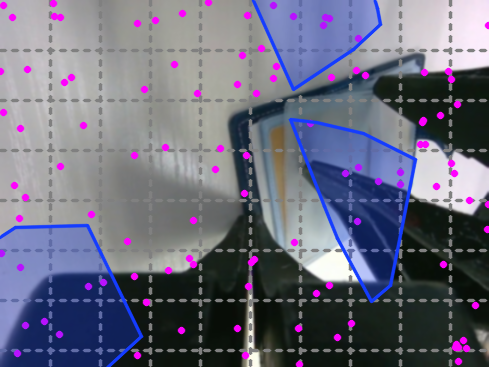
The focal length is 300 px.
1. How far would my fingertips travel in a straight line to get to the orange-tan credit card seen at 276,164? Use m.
0.032 m
